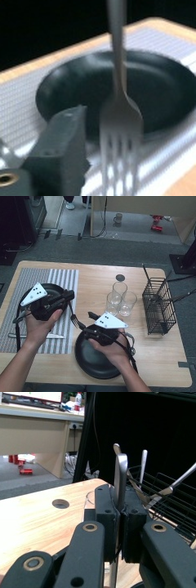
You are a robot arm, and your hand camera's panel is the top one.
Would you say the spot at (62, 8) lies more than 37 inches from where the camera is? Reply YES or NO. YES.
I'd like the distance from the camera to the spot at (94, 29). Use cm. 137.7
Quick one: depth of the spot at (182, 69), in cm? 39.2
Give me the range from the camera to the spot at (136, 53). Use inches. 17.4
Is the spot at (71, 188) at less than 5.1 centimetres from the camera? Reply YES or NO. NO.
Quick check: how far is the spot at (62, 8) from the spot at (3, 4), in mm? 249
